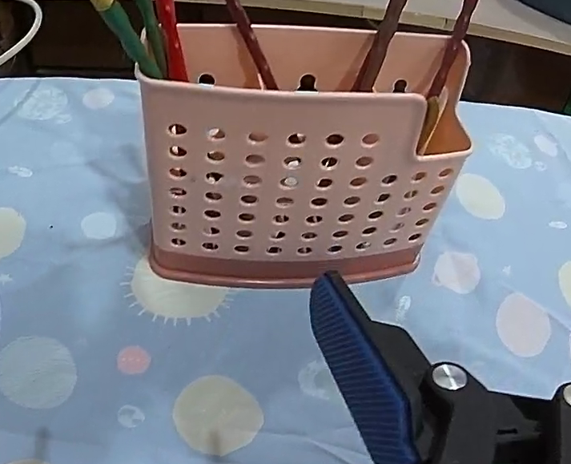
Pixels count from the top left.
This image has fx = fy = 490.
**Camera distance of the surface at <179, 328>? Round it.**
29 centimetres

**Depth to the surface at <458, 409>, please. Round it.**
8 centimetres

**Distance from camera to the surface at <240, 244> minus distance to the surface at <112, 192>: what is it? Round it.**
-6 centimetres

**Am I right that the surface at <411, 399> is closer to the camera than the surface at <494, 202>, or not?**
yes

